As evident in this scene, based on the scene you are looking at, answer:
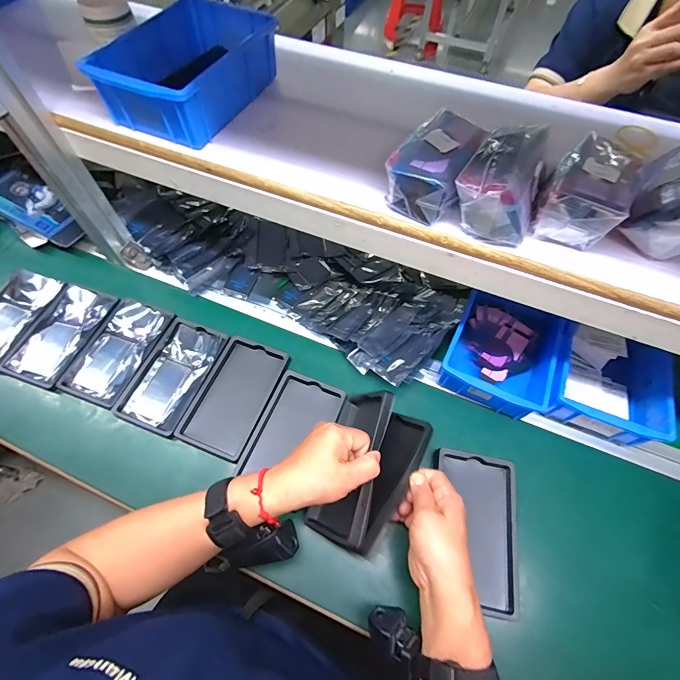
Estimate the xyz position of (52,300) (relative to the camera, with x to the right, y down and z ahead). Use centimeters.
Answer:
(-43.7, -5.9, 55.5)

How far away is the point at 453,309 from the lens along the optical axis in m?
0.522

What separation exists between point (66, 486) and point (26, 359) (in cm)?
81.0

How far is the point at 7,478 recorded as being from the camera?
1.086 m

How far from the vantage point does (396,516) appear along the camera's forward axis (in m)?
0.402

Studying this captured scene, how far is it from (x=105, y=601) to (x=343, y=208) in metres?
0.418

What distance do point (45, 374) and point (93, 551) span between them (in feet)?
0.955

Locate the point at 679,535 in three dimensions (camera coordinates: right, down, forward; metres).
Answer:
(0.419, 0.241, 0.450)

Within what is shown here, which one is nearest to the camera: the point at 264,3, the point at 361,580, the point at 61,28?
the point at 361,580

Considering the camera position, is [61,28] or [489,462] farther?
[61,28]

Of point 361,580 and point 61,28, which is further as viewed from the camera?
point 61,28

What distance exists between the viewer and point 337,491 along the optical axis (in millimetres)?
340

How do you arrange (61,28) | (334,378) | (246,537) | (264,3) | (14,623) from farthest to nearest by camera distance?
(264,3) > (61,28) > (334,378) > (246,537) > (14,623)

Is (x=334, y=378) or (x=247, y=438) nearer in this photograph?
(x=247, y=438)

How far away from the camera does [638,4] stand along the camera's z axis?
644 mm

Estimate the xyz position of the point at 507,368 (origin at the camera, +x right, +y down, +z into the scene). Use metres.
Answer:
(0.234, 0.040, 0.509)

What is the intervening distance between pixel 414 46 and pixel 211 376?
8.560ft

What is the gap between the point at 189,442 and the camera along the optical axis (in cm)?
46.9

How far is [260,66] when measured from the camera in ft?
1.425

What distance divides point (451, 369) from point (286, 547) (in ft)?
0.906

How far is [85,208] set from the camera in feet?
1.677

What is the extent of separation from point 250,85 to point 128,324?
1.210 feet

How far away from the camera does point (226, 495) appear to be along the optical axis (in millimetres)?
341
